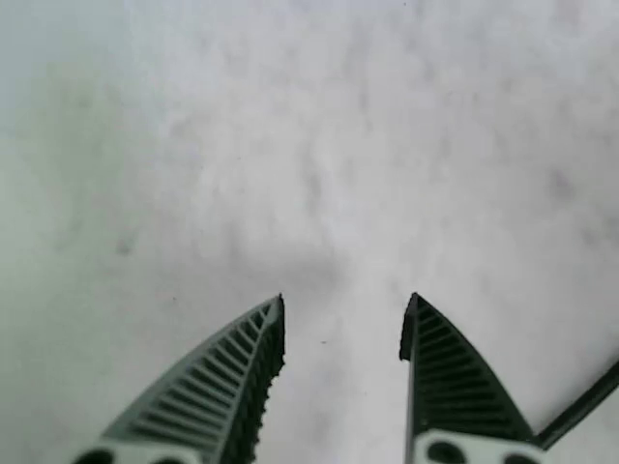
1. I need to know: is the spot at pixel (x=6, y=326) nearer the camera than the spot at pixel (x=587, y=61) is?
nope
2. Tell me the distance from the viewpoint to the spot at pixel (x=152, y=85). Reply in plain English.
That's 179 mm.
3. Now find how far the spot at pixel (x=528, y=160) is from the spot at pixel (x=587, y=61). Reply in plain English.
About 40 mm, straight-line.
